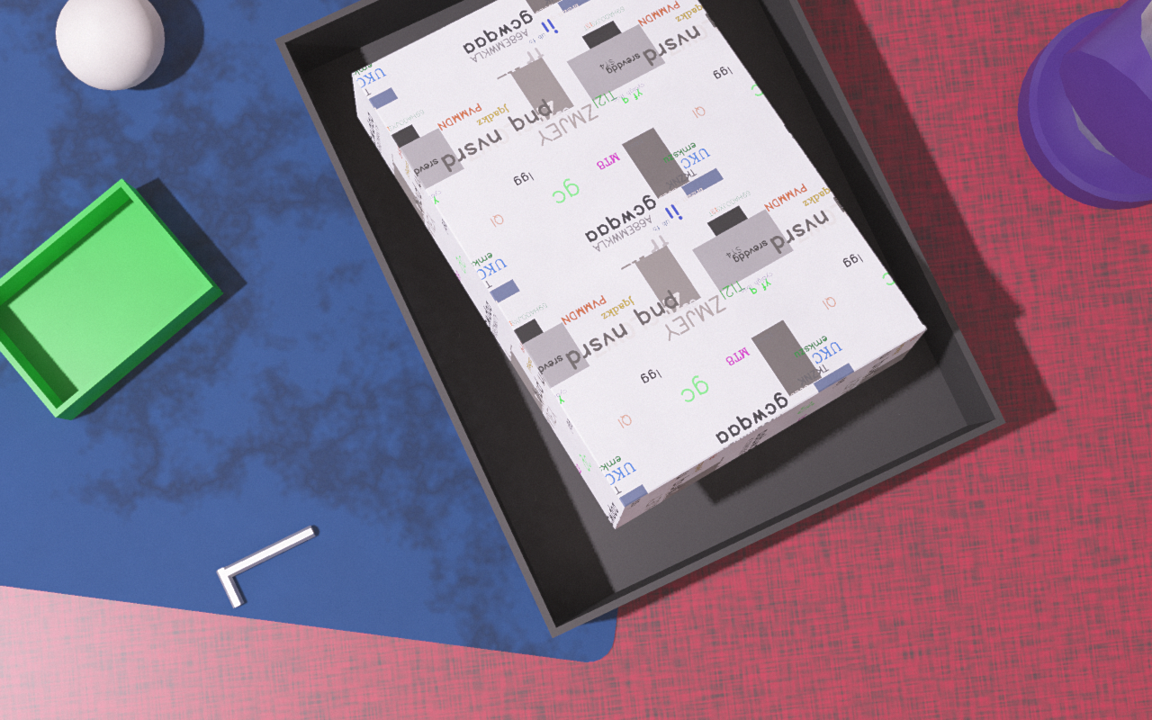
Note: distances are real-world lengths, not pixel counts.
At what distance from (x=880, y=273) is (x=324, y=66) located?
392 mm

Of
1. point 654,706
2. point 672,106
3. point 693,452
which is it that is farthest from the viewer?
point 654,706

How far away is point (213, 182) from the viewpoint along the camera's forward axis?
108.9 cm

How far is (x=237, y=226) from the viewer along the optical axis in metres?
1.086

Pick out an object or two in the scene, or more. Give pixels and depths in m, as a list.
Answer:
- hex key [258,559]: 1.060 m
- ball [110,41]: 1.032 m

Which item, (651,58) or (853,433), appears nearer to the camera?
(651,58)

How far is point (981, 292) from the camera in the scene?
3.561 feet

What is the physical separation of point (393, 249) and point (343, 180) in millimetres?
82

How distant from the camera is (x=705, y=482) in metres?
1.069

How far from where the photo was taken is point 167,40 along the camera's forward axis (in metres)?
1.098

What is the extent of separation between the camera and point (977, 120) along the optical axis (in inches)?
43.15

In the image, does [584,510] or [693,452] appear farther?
[584,510]

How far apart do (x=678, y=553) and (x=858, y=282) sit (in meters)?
0.222

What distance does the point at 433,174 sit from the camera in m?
0.958

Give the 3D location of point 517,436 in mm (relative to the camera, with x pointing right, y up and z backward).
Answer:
(-38, -49, -1072)

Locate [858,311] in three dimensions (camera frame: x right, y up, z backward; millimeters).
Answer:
(160, 27, -949)

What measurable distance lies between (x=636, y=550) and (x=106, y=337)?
36.7 centimetres

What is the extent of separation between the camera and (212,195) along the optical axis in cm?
108.8
